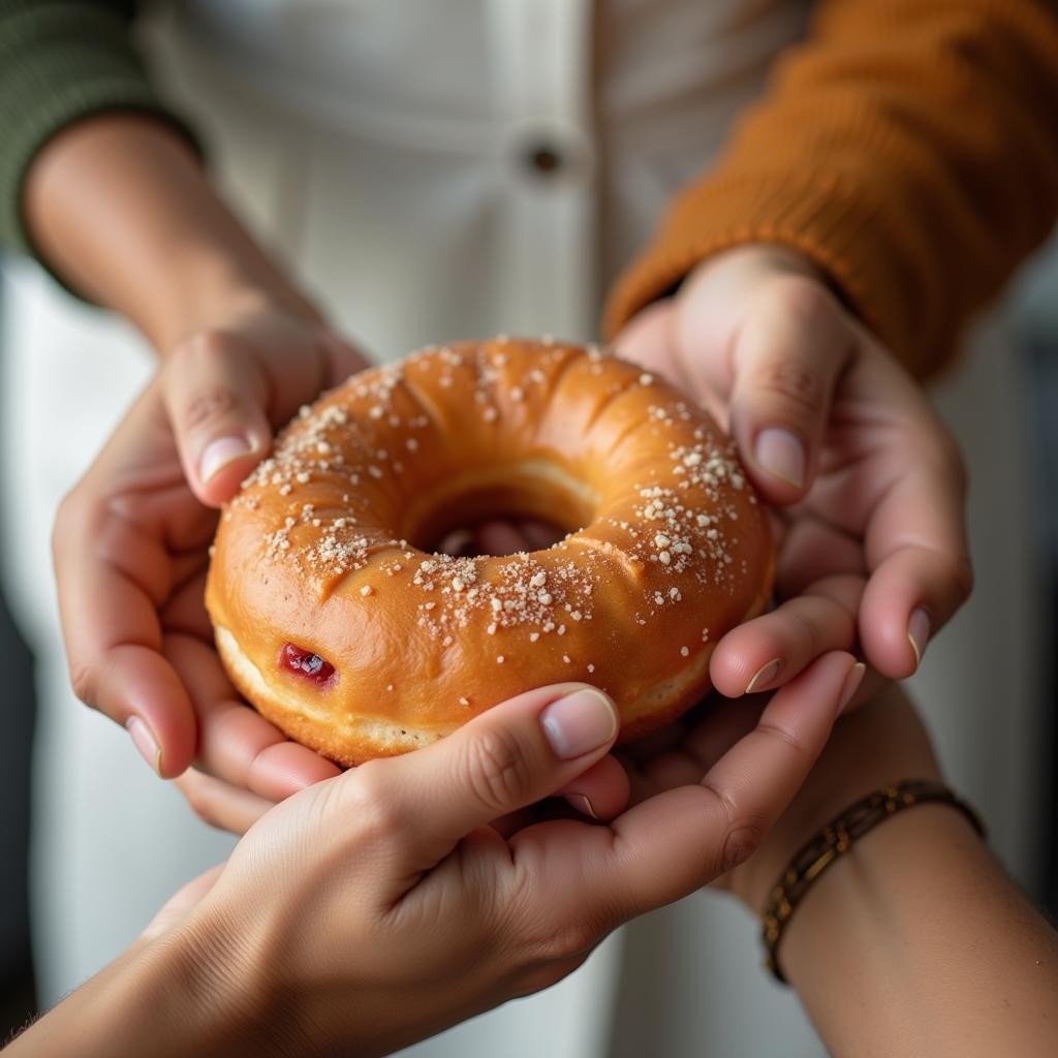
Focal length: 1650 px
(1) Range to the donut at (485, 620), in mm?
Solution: about 332 mm
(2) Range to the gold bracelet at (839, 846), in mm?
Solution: about 369 mm
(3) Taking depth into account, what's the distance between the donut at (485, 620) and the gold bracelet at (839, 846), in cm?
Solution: about 10.1 cm
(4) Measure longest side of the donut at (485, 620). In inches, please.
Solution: about 4.6 in
